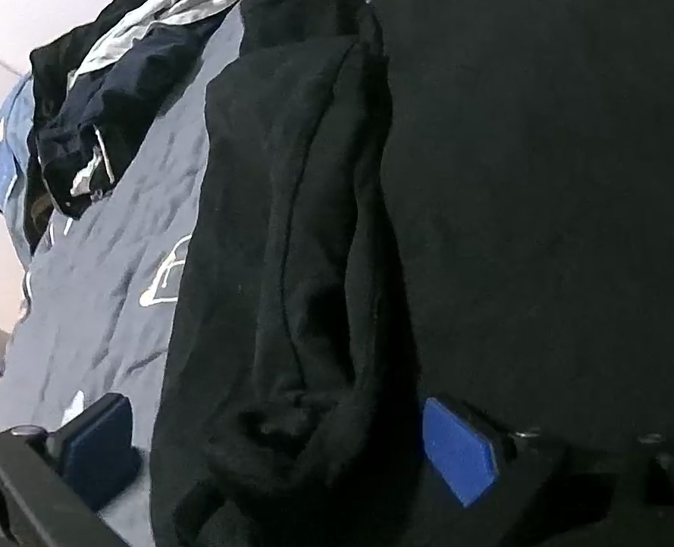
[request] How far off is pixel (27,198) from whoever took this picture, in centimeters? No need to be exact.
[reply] I'd estimate 109 cm.
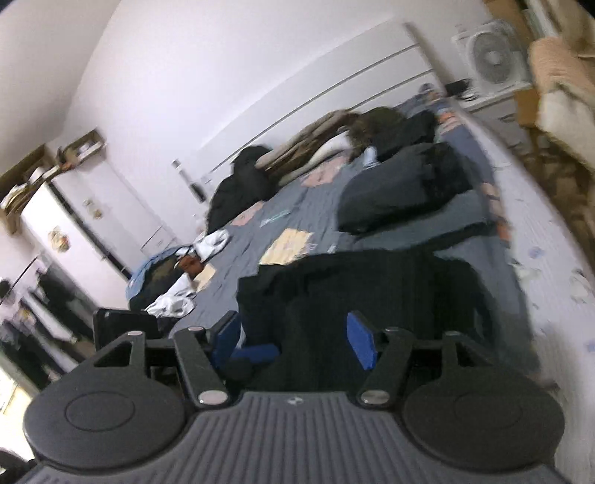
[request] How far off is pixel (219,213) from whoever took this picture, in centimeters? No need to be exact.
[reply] I'd estimate 160 cm.
